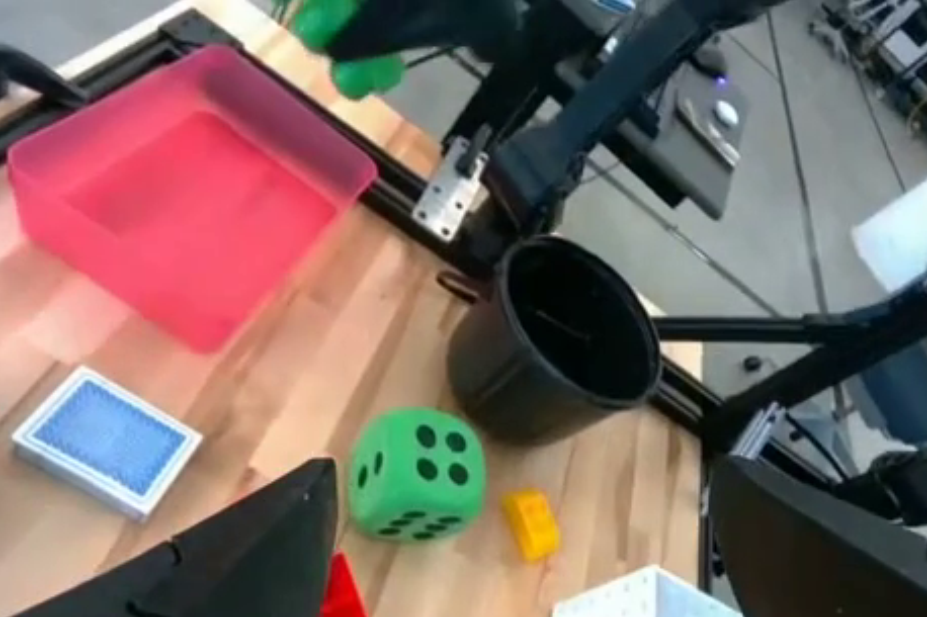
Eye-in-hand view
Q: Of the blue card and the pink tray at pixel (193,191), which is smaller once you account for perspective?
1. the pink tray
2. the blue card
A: 2. the blue card
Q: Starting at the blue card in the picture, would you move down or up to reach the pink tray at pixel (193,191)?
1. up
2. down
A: 1. up
